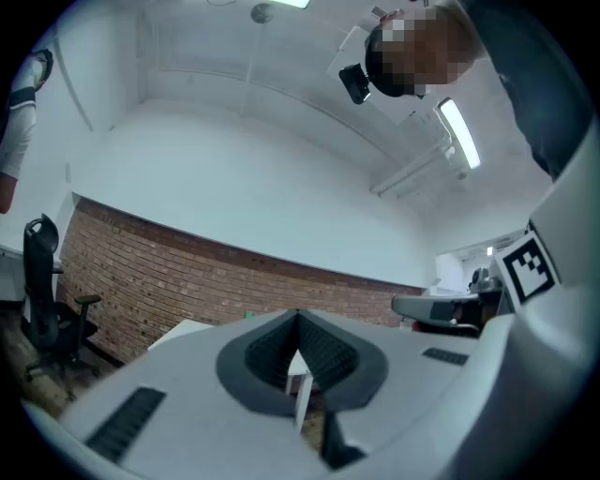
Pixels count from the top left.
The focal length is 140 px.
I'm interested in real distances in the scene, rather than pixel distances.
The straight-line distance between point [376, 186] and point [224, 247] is 220.2 centimetres.
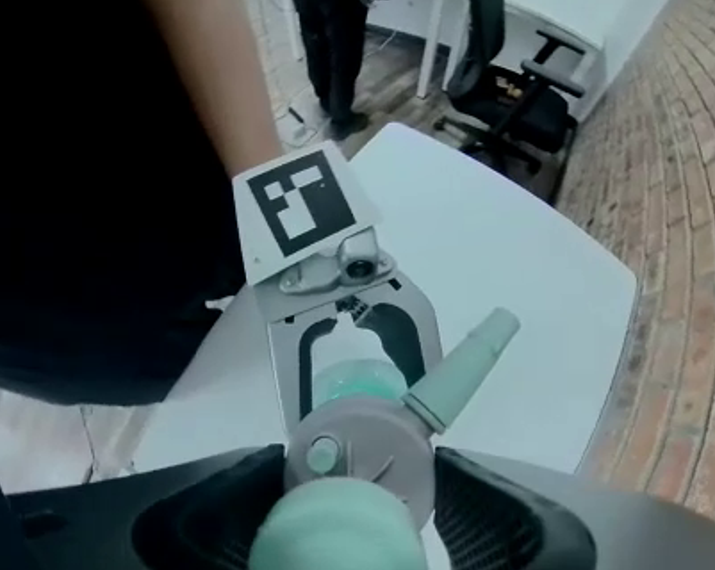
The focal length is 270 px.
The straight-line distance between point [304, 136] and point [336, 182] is 161.2 centimetres.
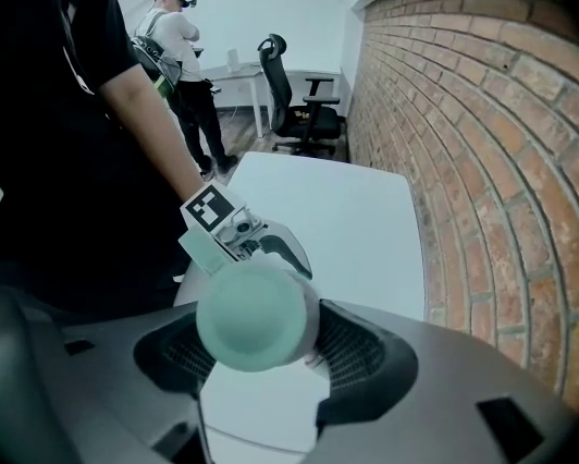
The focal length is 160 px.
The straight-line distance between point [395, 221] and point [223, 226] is 44.7 centimetres.
